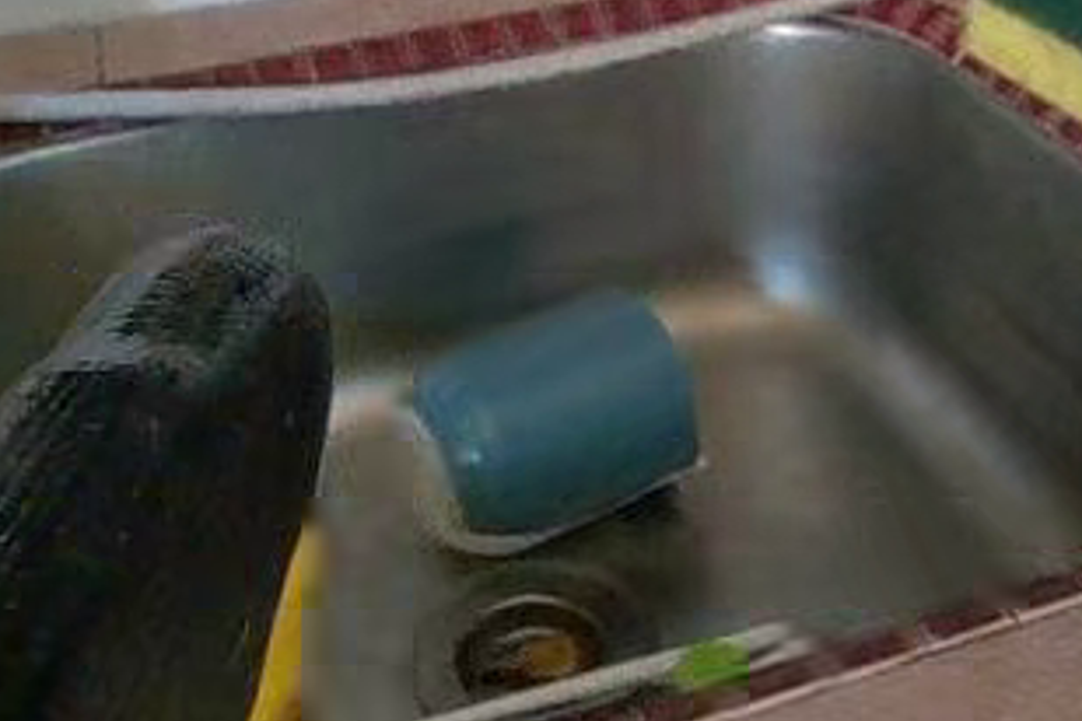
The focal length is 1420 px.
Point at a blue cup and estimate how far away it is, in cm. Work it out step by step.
Position in the image: (551, 411)
Edges: (442, 467), (688, 365)
Apparent size = √((688 − 442)² + (467 − 365)²) = 266 px
Physical size ≈ 9.2 cm
Distance from the camera = focal length × physical size / apparent size = 1420 × 9.2 / 266 = 49.1 cm
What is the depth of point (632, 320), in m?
0.505
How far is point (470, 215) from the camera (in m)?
0.553
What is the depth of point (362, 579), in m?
0.497
